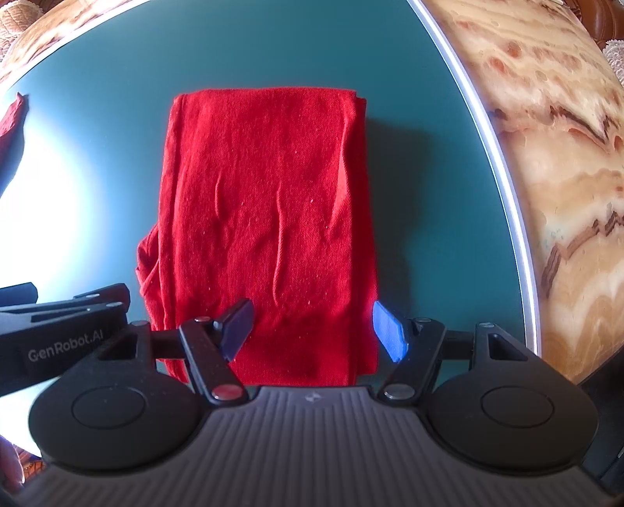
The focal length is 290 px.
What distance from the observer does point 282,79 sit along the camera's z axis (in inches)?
8.82

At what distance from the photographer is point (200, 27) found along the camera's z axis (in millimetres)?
241

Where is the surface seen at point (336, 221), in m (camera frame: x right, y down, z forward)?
(0.014, -0.014, 0.180)

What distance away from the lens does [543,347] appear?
0.649ft

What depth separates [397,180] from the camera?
0.21 metres

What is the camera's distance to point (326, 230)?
18.1 cm

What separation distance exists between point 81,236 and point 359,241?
0.25 meters

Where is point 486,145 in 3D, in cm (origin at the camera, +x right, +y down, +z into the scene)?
(15.3, -8.7, 21.2)

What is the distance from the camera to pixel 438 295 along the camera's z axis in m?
0.20

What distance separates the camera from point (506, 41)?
0.26m

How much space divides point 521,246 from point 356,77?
20.4 centimetres

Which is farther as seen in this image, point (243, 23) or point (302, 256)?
point (243, 23)

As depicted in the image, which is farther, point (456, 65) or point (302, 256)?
point (456, 65)

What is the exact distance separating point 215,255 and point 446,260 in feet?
0.53

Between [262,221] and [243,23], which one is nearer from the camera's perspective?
[262,221]

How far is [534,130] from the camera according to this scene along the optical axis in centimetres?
23.0

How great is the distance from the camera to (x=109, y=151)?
0.712 ft

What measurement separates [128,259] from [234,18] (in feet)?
0.90

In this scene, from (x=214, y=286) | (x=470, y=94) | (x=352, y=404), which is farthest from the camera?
(x=470, y=94)

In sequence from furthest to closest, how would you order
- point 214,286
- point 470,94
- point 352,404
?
point 470,94 > point 214,286 > point 352,404

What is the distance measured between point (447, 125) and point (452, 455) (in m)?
0.24

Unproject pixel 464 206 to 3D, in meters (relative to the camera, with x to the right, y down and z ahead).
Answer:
(0.119, -0.030, 0.205)

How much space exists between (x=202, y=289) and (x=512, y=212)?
245 mm
